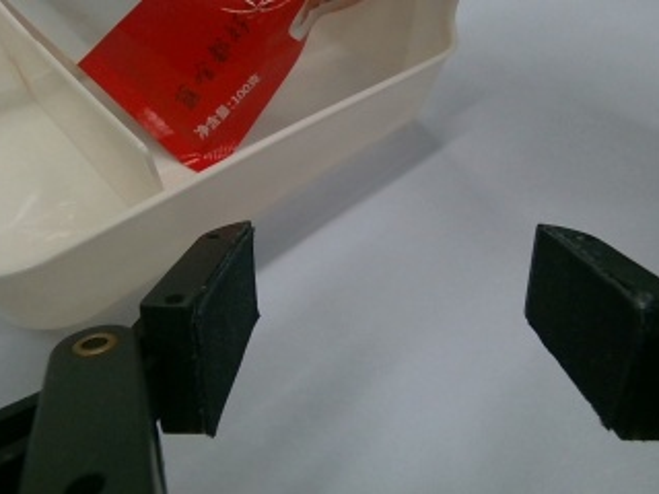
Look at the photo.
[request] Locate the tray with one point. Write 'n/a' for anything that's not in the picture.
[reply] column 344, row 114
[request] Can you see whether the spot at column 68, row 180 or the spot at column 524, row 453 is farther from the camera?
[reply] spot at column 68, row 180
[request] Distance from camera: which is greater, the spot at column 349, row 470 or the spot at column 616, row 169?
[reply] spot at column 616, row 169
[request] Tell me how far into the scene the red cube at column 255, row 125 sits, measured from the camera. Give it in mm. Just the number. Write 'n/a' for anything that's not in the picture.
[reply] n/a
